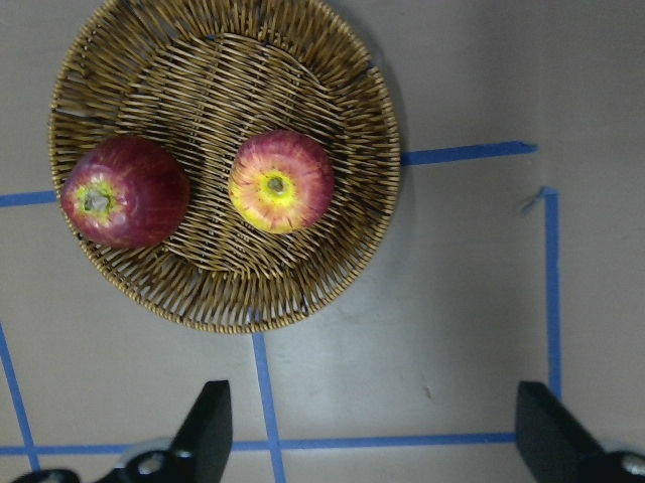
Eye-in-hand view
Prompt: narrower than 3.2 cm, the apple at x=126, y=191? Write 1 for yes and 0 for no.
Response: 0

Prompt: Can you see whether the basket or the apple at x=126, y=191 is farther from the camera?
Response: basket

